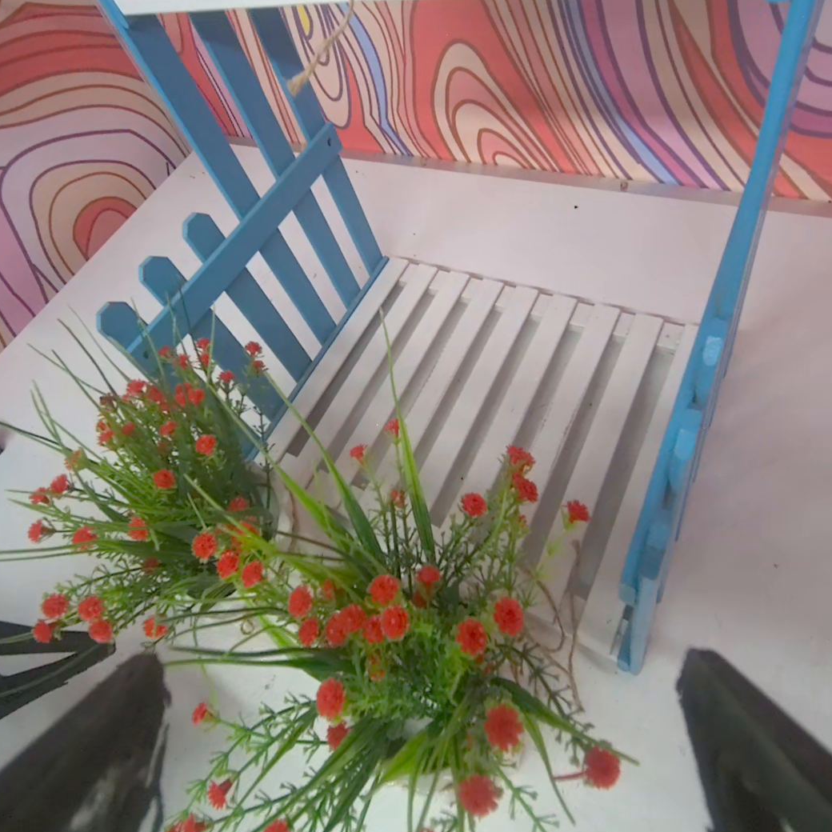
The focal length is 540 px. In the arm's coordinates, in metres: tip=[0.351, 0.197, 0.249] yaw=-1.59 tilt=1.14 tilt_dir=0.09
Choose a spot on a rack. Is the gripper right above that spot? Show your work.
Rack: pixel (588, 382)
Spot straight below the gripper: (489, 732)
Offset right in the image ≈ 0.061 m
Offset up in the image ≈ 0.221 m
Image right, in the arm's axes = (cos(yaw), sin(yaw)) = (cos(-1.59), sin(-1.59)) = (-0.019, -1.000)
Image up, in the arm's axes = (-sin(yaw), cos(yaw)) = (1.000, -0.019)
Move = offset right × image right + offset up × image up = 0.061 × (-0.019, -1.000) + 0.221 × (1.000, -0.019) = (0.220, -0.065) m
Target = tip + move = (0.351, 0.197) + (0.220, -0.065) = (0.571, 0.132) m
Distance to move = √(0.220² + (-0.065)²) = 0.229 m
Lined up (within 0.02 m)? 0.229 ≥ 0.02, so no
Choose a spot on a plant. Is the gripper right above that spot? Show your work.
Plant: pixel (390, 605)
Spot straight below the gripper: (489, 732)
Offset right in the image ≈ -0.031 m
Offset up in the image ≈ 0.034 m
Image right, in the arm's axes = (cos(yaw), sin(yaw)) = (cos(-1.59), sin(-1.59)) = (-0.019, -1.000)
Image up, in the arm's axes = (-sin(yaw), cos(yaw)) = (1.000, -0.019)
Move = offset right × image right + offset up × image up = -0.031 × (-0.019, -1.000) + 0.034 × (1.000, -0.019) = (0.035, 0.030) m
Target = tip + move = (0.351, 0.197) + (0.035, 0.030) = (0.386, 0.227) m
Distance to move = √(0.035² + 0.030²) = 0.046 m
Lined up (within 0.02 m)? 0.046 ≥ 0.02, so no
